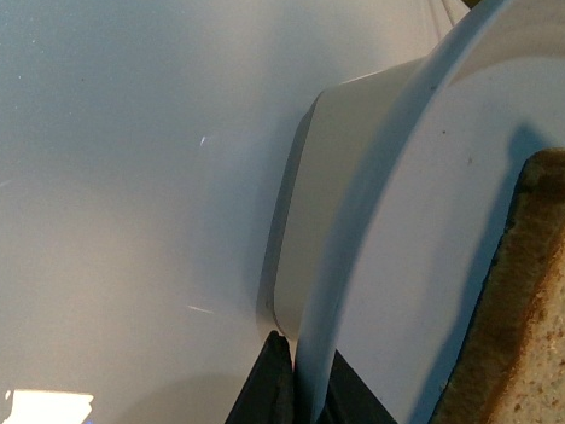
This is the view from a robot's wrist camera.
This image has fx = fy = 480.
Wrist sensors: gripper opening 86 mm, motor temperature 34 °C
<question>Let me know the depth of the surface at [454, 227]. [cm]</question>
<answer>13</answer>
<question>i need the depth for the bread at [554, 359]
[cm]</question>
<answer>13</answer>
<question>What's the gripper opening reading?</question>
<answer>The gripper opening reads 86 mm.</answer>
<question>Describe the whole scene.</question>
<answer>A pale plate with a curved rim fills much of the right side, with brown-crusted bread on it at the far right. Next to the plate is a beige, block-like object against a smooth, light grey surface. Black gripper tips show at the bottom, and there is a bright patch of light in the lower left corner.</answer>
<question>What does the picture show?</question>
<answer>A close-up of bread on a pale plate, with black gripper tips at the bottom edge and a smooth grey surface to the left.</answer>
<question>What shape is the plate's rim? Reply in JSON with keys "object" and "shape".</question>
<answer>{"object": "plate rim", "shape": "curved"}</answer>
